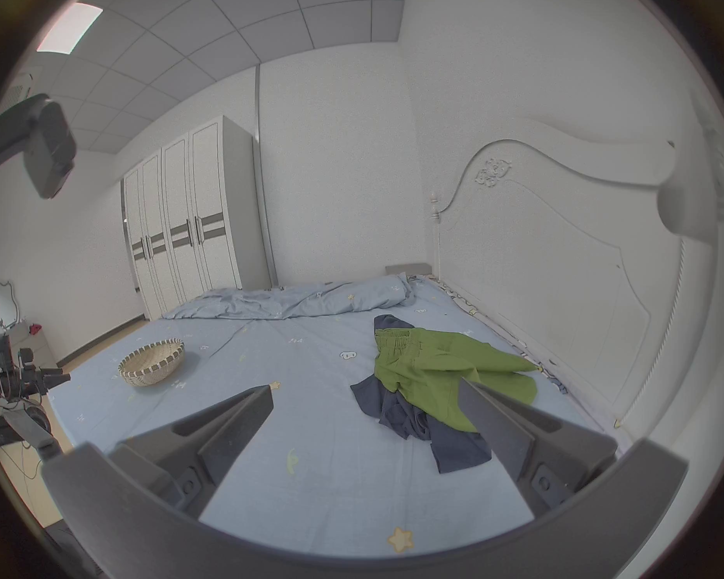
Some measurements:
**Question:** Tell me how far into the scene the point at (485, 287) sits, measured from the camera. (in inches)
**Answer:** 29.2 in.

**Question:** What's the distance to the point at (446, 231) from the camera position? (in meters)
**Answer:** 1.099 m.

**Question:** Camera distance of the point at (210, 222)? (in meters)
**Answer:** 1.346 m.

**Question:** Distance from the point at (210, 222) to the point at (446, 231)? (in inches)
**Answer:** 69.2 in.

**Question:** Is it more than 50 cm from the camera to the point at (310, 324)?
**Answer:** Yes.

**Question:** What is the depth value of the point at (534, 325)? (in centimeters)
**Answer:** 47.3 cm.

